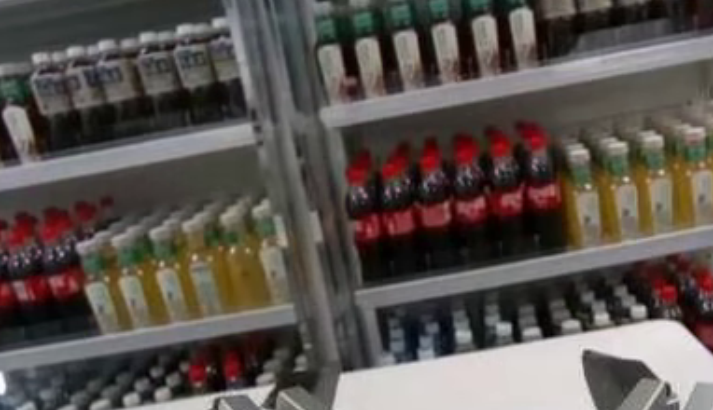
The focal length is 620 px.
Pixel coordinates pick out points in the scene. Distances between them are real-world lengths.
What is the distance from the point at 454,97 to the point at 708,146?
493 millimetres

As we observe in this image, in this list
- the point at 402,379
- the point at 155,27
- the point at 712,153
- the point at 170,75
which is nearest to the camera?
the point at 402,379

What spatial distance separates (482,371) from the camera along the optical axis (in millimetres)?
614

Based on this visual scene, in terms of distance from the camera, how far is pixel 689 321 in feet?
3.659

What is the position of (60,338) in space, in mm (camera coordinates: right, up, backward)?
(-584, -270, -1325)

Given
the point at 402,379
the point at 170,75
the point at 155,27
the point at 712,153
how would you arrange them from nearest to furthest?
the point at 402,379
the point at 712,153
the point at 170,75
the point at 155,27

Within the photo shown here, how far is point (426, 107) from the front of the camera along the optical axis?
1166mm

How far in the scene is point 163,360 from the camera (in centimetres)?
148.5

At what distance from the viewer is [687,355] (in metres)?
0.544

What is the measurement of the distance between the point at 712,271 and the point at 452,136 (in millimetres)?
631

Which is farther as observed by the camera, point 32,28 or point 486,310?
point 32,28

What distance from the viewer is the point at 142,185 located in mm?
1584

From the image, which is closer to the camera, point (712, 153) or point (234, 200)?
point (712, 153)

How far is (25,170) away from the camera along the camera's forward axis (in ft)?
4.158

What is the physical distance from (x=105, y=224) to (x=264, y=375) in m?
0.497

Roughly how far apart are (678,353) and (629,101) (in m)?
0.994

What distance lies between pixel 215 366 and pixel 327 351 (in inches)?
12.40

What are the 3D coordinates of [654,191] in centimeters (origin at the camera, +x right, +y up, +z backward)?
(56.0, 2.8, -109.8)

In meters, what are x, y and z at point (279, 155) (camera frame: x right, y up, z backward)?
(-0.127, 0.083, -1.103)

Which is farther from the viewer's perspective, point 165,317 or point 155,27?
point 155,27

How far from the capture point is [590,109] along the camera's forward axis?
1416 millimetres

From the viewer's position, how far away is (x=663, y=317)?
43.95 inches

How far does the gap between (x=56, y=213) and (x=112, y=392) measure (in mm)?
420
